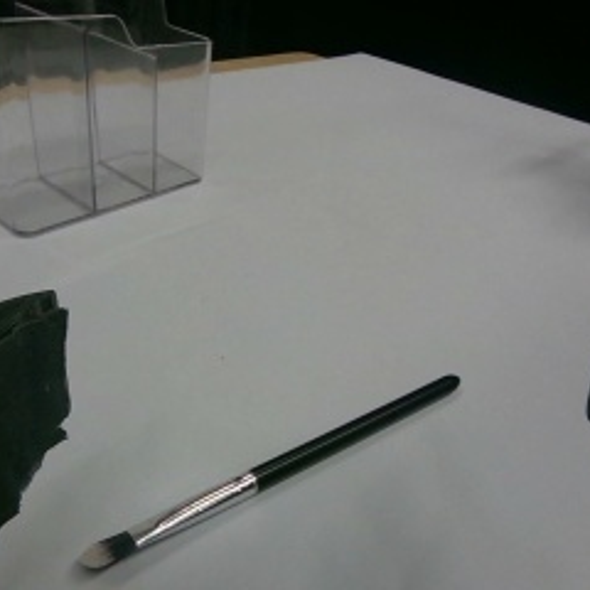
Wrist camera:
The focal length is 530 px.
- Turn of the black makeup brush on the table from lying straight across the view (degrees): 36
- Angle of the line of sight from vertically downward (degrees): 54
